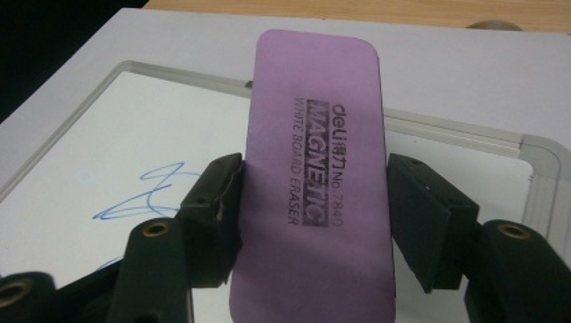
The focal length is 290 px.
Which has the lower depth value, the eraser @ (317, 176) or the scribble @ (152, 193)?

the eraser

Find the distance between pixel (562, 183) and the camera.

about 152 millimetres

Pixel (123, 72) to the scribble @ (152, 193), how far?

about 206 millimetres

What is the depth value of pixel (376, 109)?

about 99 millimetres

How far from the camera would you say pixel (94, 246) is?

about 234 millimetres

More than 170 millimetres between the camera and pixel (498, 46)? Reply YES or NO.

YES

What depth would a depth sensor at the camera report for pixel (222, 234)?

about 74 millimetres

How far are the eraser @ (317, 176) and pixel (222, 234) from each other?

about 34 millimetres

